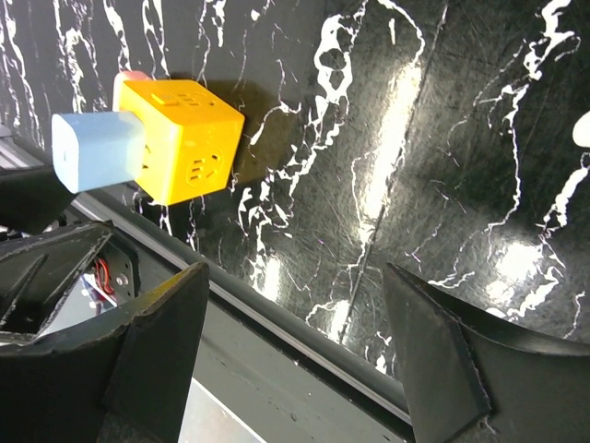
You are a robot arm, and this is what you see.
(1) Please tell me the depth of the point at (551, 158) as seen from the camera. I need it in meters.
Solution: around 0.153 meters
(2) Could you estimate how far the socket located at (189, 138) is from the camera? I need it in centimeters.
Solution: around 21.4 centimeters
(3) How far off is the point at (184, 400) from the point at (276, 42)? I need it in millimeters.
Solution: around 195 millimeters
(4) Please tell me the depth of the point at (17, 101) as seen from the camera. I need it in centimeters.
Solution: around 46.8 centimeters
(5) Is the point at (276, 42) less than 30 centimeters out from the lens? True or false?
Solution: true
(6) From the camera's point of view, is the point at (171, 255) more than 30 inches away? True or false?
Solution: false
